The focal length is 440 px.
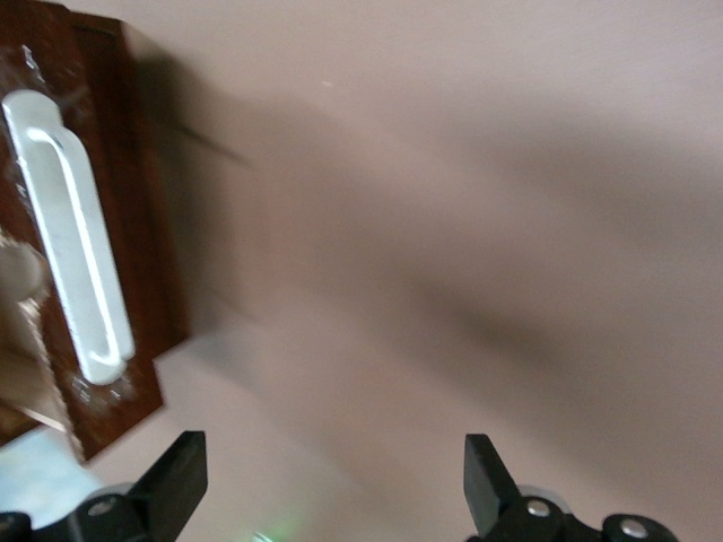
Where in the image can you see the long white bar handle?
[68,237]

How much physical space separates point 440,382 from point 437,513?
0.170 meters

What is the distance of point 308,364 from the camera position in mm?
469

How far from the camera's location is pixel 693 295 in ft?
0.916

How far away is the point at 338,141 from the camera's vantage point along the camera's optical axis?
1.160ft

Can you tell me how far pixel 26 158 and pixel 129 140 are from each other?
0.165m

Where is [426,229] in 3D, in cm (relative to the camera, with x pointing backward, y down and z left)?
(-34.7, -3.7, -4.9)

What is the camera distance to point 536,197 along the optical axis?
0.985ft

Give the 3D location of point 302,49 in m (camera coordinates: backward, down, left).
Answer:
(-0.337, -0.176, 0.048)

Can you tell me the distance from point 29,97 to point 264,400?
375 mm

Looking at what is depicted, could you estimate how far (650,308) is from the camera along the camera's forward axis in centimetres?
29.4

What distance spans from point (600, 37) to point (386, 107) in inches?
5.54

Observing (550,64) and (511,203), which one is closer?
(550,64)

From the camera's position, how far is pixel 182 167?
0.445 m

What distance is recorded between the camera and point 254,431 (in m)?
0.566

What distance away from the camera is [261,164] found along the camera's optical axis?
39.7 cm

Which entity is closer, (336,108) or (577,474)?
(336,108)

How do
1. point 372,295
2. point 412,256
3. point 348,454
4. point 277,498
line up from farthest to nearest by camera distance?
point 277,498
point 348,454
point 372,295
point 412,256
